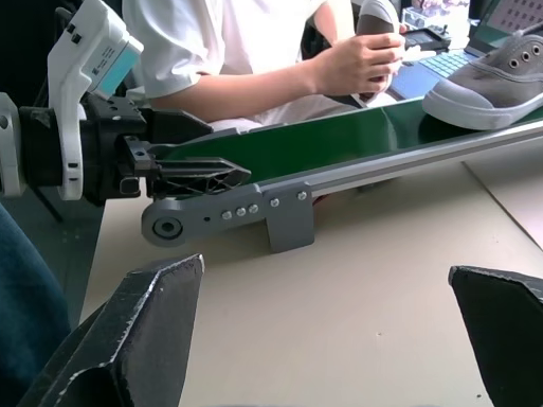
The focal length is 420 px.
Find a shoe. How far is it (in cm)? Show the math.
Location: (505, 73)
Edge pixels: (497, 48), (529, 112)
Size in pixels = √((529 − 497)² + (112 − 48)²) = 72 px
Physical size ≈ 5.8 cm
Distance = focal length × physical size ÷ size in pixels = 420 × 5.8 ÷ 72 = 33.8 cm
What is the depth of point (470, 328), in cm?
9.6
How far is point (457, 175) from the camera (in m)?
0.404
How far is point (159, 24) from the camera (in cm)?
61.2
